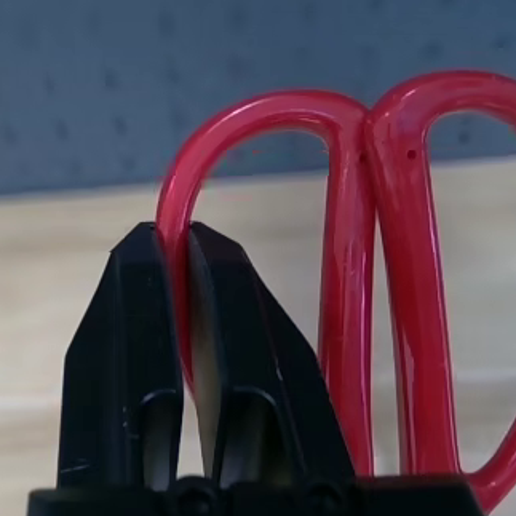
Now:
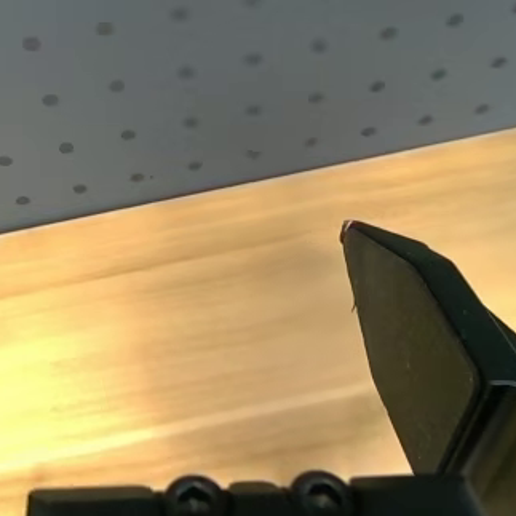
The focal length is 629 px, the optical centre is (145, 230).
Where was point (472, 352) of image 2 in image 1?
on the gripper
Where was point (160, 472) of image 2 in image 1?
hidden
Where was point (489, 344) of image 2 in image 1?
on the gripper
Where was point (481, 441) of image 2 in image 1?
on the gripper
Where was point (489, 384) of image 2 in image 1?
on the gripper
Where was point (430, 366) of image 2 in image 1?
on the gripper
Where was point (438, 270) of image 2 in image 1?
on the gripper
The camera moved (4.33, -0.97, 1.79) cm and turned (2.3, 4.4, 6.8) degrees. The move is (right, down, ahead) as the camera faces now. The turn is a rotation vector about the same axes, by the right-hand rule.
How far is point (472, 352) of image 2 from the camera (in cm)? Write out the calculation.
Same point in image 1: it moves with the camera, so can't triangulate
Depth by eye ≈ 8.5 cm
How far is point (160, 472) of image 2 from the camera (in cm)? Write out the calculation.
Same point in image 1: hidden, so can't triangulate
Depth by eye ≈ 22.7 cm
